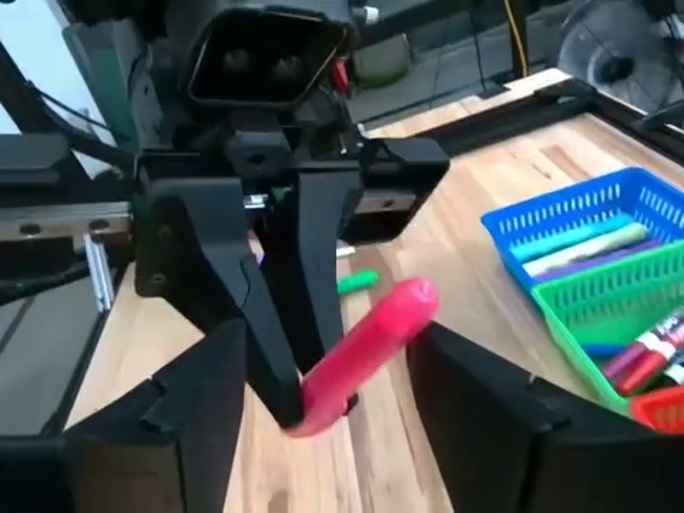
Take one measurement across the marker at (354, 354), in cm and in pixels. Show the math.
Actual span ≈ 1.1 cm
Edge pixels: (339, 340), (375, 374)
Span in pixels = √((375 − 339)² + (374 − 340)²) = 50 px
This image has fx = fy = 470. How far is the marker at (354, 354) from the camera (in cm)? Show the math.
Distance = focal length × actual span / span in pixels = 470 × 1.1 / 50 = 10.3 cm
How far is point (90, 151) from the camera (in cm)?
63.7
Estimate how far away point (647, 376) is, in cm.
31.6
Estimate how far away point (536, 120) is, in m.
0.656
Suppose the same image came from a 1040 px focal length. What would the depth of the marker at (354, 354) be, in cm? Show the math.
Distance = focal length × actual span / span in pixels = 1040 × 1.1 / 50 = 22.9 cm
